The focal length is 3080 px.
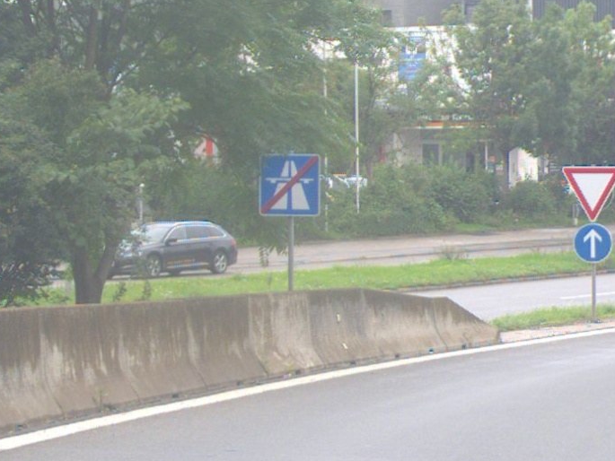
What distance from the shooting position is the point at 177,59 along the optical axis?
4155 cm

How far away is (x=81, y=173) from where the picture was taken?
1332 inches

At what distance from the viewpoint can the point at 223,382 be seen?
32.3 m

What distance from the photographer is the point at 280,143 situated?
41947 mm

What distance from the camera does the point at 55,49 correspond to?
121 ft

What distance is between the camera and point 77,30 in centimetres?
3684

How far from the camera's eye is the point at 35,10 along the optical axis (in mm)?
37827

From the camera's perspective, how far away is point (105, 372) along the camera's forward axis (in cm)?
2795

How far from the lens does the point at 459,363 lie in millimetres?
37760
